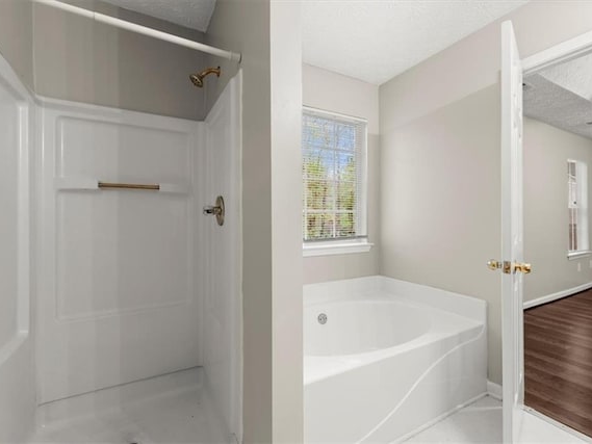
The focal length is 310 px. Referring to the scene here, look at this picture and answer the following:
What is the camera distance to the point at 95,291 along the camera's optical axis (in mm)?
1849

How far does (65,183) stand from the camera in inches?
69.6

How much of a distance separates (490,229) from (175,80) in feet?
7.54

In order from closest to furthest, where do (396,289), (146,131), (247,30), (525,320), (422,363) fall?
(247,30), (422,363), (146,131), (396,289), (525,320)

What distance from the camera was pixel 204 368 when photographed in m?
2.00

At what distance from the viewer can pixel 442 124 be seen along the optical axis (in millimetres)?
2283

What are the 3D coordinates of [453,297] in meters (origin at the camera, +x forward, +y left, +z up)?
(2.18, -1.13, -0.55)

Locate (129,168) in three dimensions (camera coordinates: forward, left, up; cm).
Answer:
(194, 100, 32)

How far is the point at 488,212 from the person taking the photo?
1.99 metres

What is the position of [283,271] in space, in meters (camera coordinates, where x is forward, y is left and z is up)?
(1.07, 0.04, -0.17)

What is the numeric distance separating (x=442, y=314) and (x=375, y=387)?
964mm

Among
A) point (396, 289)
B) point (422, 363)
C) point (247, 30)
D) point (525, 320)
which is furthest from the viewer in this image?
point (525, 320)

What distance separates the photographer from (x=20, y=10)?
4.94ft

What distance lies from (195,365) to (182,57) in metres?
2.06

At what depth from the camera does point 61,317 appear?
5.78 feet

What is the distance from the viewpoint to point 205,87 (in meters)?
2.17

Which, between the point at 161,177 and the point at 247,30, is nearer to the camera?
the point at 247,30

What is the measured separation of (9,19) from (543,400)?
346cm

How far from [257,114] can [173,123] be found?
3.69 feet

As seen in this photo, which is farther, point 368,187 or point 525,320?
point 525,320

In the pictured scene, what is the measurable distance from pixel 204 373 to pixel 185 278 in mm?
615

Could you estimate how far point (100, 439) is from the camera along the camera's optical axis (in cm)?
159
